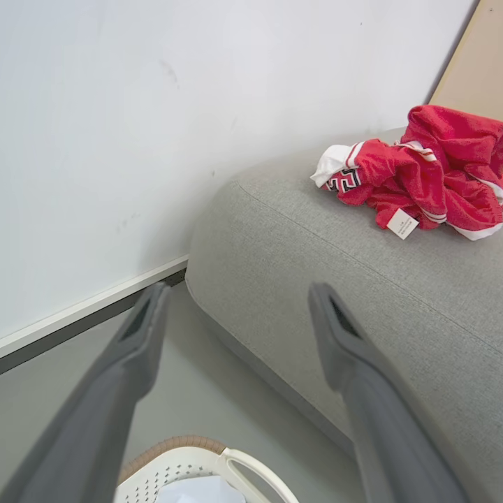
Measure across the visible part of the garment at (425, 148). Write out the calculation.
Physical span ≈ 13.4 cm
Opposite edges: (410, 215), (436, 106)
Span in the image = sqrt((436 - 410)^2 + (215 - 106)^2) = 112 px
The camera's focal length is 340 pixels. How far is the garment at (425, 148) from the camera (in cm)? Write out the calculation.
Distance from the camera = focal length * physical span / span in the image = 340 * 13.4 / 112 = 40.7 cm
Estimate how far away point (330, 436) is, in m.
0.515
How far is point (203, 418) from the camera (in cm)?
55.2
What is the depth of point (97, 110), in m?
0.421
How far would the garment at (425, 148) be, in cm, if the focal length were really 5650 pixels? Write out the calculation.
Distance from the camera = focal length * physical span / span in the image = 5650 * 13.4 / 112 = 676.0 cm
